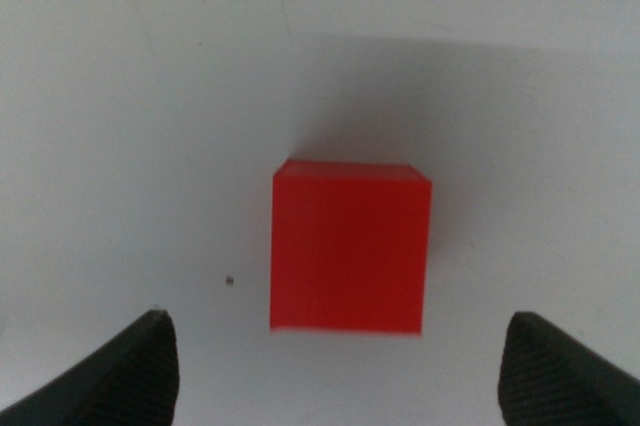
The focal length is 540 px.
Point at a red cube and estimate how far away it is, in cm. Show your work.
Location: (351, 207)
Edges: (272, 243), (426, 249)
Apparent span = √((426 - 272)² + (249 - 243)²) = 154 px
Physical span ≈ 4.9 cm
Distance from the camera = focal length × physical span / apparent span = 540 × 4.9 / 154 = 17.2 cm
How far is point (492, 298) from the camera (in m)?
0.22
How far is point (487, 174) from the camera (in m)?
0.21
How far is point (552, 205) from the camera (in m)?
0.21
